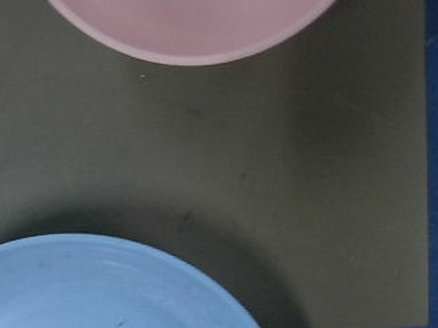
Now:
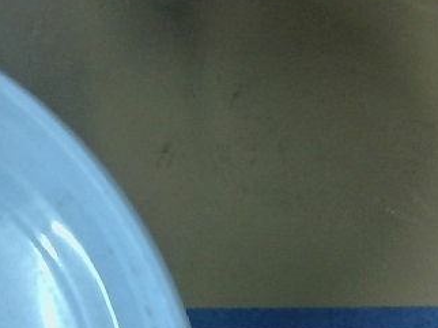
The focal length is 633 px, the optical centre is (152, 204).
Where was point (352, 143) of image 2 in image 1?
[327, 211]
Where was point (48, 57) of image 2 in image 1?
[93, 144]
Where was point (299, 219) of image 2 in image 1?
[289, 268]
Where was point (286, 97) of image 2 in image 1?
[280, 178]
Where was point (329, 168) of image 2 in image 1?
[311, 229]
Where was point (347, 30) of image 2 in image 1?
[324, 132]
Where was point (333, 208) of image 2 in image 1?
[313, 259]
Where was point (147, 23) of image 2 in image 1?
[176, 121]
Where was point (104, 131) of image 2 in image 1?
[137, 202]
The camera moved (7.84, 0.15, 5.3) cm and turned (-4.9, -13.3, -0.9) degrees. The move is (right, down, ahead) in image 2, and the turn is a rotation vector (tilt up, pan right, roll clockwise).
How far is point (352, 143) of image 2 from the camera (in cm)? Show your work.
Same point in image 1: (327, 211)
Lens distortion: small
With the camera's turn undone = (327, 211) rotated by (4.9, 13.3, 0.9) degrees = (500, 159)
Parallax in x = 500 - 352 = 148 px
Pixels from centre = 500 - 152 = 348 px
Depth = (focal length × move right - pixels from centre × move ahead) / parallax = (633 × 7.84 - 348 × 5.3) / 148 = (4962.72 - 1844.4) / 148 = 3118.32 / 148 = 21.1 cm
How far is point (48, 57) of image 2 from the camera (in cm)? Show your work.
Same point in image 1: (93, 144)
Lens distortion: small
With the camera's turn undone = (93, 144) rotated by (4.9, 13.3, 0.9) degrees = (242, 88)
Parallax in x = 242 - 48 = 194 px
Pixels from centre = 242 - 152 = 90 px
Depth = (focal length × move right - pixels from centre × move ahead) / parallax = (633 × 7.84 - 90 × 5.3) / 194 = (4962.72 - 477) / 194 = 4485.72 / 194 = 23.1 cm
